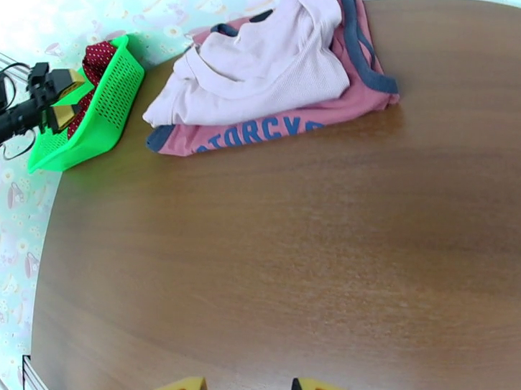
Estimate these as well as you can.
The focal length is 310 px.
Query: fingers to the cloth at (278, 65) how far
Result: 10.5 in.
